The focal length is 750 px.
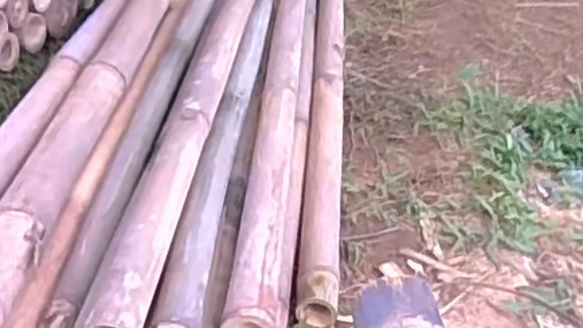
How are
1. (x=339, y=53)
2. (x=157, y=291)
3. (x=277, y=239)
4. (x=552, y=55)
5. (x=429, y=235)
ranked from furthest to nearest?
(x=552, y=55)
(x=339, y=53)
(x=429, y=235)
(x=277, y=239)
(x=157, y=291)

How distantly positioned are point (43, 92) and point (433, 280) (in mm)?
704

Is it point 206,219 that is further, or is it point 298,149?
point 298,149

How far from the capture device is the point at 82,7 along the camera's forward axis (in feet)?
5.880

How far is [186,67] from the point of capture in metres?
1.421

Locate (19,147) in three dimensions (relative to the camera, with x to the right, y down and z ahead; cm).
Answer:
(-40.1, -2.5, 109.3)

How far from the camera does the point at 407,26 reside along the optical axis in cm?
207.0

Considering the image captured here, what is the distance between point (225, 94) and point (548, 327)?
0.654m

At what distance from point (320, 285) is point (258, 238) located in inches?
4.30

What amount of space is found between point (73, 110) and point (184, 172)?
23.7 cm

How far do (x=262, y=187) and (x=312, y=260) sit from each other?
129 millimetres

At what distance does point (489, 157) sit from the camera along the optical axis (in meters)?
1.463

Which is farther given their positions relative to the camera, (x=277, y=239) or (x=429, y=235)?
(x=429, y=235)

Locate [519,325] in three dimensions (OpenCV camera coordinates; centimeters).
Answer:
(33.5, 23.8, 111.3)

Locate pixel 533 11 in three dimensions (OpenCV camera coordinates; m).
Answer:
(0.712, -0.448, 2.199)

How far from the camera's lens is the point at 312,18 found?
1814mm

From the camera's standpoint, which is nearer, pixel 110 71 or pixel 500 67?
pixel 110 71

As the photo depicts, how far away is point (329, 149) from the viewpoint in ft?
4.397

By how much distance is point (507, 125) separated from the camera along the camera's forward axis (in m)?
1.561

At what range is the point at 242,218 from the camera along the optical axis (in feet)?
3.596

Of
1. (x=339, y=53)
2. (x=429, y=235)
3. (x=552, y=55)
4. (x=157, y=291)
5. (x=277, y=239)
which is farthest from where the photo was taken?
(x=552, y=55)

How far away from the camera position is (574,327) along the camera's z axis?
1117mm

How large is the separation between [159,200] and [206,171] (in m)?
0.156
